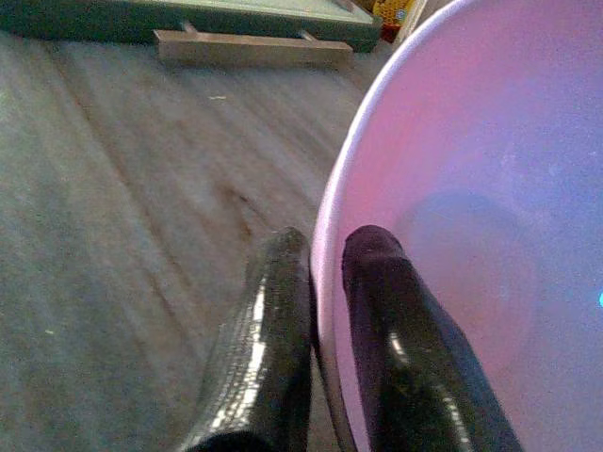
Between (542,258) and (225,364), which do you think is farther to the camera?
(542,258)

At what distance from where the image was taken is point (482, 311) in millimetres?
131

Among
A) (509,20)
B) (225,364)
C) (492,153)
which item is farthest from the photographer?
(492,153)

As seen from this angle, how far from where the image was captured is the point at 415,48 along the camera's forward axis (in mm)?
87

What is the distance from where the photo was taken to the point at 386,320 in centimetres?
6.2

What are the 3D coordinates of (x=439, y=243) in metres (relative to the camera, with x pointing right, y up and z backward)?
(0.048, -0.007, -0.129)

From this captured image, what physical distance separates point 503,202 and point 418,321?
9.6cm

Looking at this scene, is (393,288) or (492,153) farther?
(492,153)

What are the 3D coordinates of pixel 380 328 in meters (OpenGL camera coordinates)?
(0.013, -0.017, -0.062)

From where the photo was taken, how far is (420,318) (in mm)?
62

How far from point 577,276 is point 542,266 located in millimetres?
12

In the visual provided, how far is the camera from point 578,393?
0.128 m

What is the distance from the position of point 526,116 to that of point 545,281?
61 mm

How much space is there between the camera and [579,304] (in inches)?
5.35

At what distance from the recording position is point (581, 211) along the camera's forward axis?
0.135 m

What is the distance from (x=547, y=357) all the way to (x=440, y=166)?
79 mm

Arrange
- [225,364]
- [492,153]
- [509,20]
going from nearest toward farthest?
[225,364] < [509,20] < [492,153]

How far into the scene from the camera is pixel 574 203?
136mm

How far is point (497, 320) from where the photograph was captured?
5.20 inches

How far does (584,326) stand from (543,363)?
0.020m

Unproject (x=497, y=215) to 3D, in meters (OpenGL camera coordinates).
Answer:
(0.072, 0.002, -0.137)

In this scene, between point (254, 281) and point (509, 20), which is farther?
point (509, 20)

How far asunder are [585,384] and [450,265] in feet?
0.200
